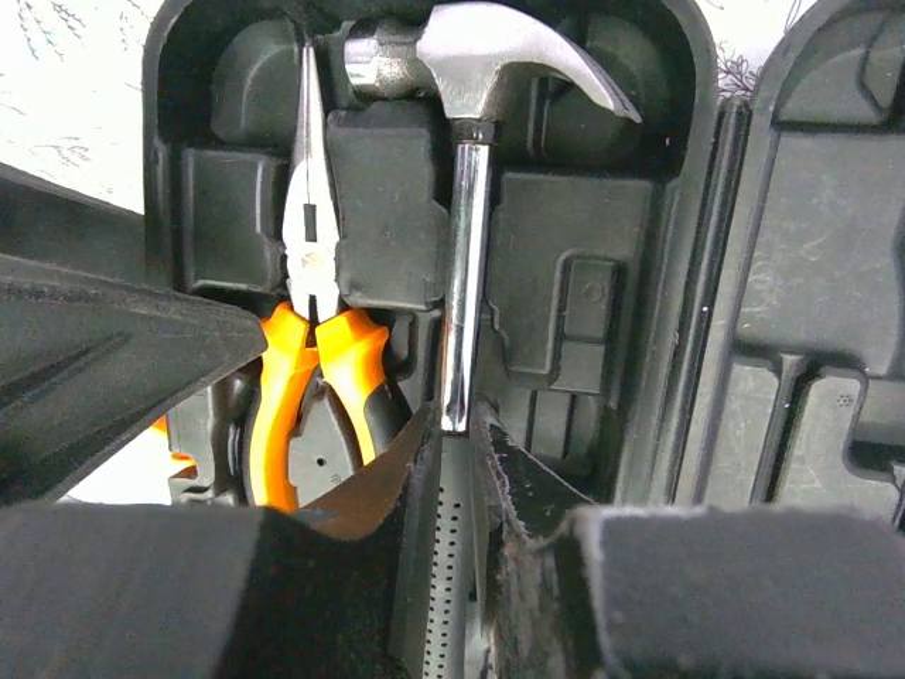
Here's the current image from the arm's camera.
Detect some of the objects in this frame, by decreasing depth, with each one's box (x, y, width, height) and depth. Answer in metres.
orange needle-nose pliers: [245, 42, 159, 470]; 0.166 m
black plastic toolbox: [144, 0, 761, 516]; 0.133 m

